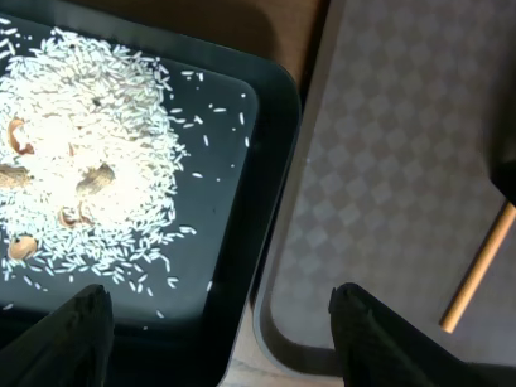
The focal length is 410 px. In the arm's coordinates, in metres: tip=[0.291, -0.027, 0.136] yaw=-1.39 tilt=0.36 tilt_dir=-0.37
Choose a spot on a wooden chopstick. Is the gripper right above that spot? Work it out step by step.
Wooden chopstick: at (506, 218)
Spot straight below the gripper: (169, 183)
Offset right in the image: about 0.227 m
Offset up in the image: about -0.031 m
Image right, in the arm's axes = (cos(yaw), sin(yaw)) = (cos(-1.39), sin(-1.39)) = (0.180, -0.984)
Image up, in the arm's axes = (-sin(yaw), cos(yaw)) = (0.984, 0.180)
Move = offset right * image right + offset up * image up = 0.227 * (0.180, -0.984) + (-0.031) * (0.984, 0.180) = (0.010, -0.229) m
Goal = tip + move = (0.291, -0.027) + (0.010, -0.229) = (0.301, -0.256) m
Distance to move = sqrt(0.010^2 + (-0.229)^2) = 0.229 m
Lined up (within 0.02 m)? 0.229 >= 0.02, so no
